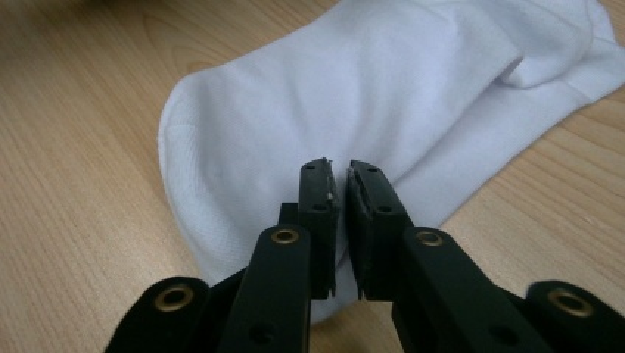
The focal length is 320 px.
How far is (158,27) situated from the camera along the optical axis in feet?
0.524

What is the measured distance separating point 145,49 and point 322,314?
0.473ft

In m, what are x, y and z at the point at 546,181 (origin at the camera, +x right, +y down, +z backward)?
(0.085, 0.002, -0.115)

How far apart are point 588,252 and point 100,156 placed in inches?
7.09

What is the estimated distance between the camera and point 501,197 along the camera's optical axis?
0.372 feet

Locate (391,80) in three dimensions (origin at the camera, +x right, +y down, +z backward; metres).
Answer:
(0.032, -0.039, -0.129)

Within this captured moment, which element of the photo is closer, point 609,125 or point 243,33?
point 609,125

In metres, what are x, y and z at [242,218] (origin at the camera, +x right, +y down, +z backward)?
(-0.020, 0.012, -0.094)

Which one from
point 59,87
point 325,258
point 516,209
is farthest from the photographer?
point 59,87

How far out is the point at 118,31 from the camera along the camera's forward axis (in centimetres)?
15.9

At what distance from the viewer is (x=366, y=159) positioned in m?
0.101

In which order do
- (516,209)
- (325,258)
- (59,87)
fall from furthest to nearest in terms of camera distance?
1. (59,87)
2. (516,209)
3. (325,258)

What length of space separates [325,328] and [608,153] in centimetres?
12.2

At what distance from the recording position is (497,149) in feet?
0.399

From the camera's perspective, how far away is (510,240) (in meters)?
0.107

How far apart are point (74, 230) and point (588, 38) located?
21.6 centimetres

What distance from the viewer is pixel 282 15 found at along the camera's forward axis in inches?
6.28

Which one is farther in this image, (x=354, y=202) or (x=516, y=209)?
(x=516, y=209)

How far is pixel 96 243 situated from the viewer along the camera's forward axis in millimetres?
113

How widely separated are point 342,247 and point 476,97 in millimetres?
80

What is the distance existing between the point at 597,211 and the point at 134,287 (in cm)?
15.9

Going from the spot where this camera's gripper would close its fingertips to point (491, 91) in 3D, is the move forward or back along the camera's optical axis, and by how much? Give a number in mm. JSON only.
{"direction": "forward", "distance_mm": 20}

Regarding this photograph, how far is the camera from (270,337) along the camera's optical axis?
48 mm

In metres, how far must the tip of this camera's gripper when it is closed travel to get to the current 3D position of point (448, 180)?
0.042

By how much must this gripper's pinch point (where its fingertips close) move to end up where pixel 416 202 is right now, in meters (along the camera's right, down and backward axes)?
(0.028, 0.003, -0.002)

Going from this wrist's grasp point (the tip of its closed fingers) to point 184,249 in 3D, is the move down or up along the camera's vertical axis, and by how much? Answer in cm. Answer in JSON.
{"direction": "down", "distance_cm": 1.9}
